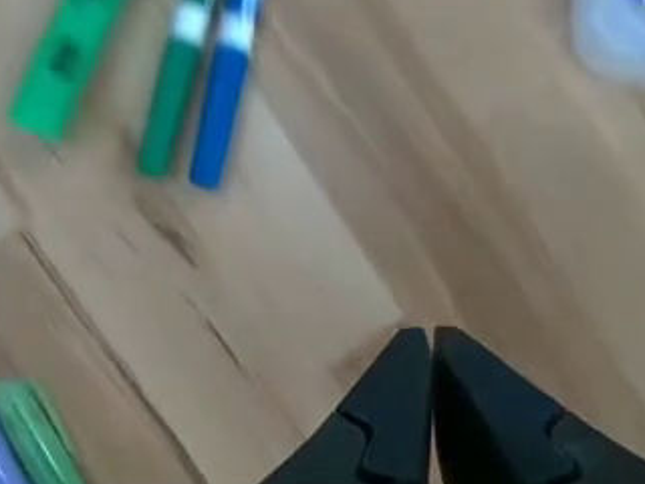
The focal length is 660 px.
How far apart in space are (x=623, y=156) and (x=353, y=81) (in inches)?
3.65

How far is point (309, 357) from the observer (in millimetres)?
219

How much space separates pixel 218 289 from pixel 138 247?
3.1cm

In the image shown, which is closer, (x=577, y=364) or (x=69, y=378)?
(x=577, y=364)

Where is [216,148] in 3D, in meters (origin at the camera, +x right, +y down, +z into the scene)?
(-0.034, -0.031, 0.216)

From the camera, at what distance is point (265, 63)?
0.223 m

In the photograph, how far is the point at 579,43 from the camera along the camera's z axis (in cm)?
21.0

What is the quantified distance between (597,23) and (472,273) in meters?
0.093

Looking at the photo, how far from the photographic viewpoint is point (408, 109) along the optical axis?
0.217 m

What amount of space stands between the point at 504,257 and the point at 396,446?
15.7cm

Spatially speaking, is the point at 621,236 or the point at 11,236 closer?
the point at 621,236

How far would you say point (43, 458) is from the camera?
22.3 centimetres

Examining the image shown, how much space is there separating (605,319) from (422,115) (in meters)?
0.090

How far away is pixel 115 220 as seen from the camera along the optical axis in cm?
22.9

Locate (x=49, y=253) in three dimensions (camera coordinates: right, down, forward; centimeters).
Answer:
(-9.3, 0.4, 23.1)

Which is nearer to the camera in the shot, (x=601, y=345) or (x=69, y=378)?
(x=601, y=345)

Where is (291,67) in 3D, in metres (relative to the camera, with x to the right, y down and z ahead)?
(-0.010, -0.059, 0.222)

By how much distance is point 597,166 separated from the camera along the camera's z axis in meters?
0.209

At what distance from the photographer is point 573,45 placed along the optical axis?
21.1 cm

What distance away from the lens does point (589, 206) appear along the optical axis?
20.9cm

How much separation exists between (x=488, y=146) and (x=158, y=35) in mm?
119
